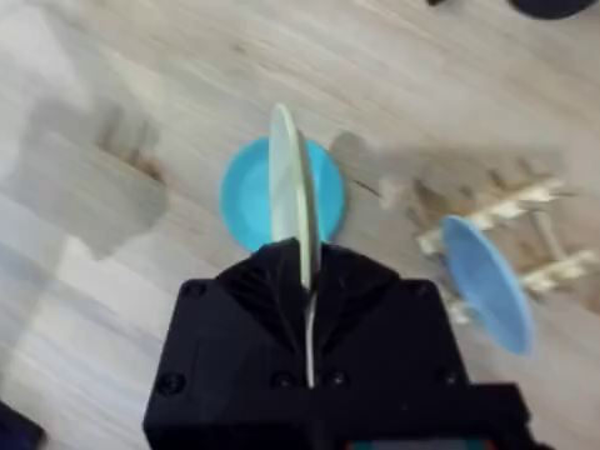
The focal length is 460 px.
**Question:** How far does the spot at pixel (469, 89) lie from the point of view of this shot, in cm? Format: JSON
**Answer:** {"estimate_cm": 39.4}

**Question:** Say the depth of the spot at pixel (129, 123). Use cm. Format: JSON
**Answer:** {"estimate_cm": 43.9}

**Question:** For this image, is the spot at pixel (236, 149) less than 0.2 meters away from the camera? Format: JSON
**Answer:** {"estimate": false}

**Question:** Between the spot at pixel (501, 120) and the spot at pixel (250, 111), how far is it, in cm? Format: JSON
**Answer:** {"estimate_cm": 22.3}

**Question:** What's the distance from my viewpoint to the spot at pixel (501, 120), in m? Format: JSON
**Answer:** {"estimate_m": 0.392}

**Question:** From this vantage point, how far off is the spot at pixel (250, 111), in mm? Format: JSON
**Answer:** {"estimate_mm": 422}

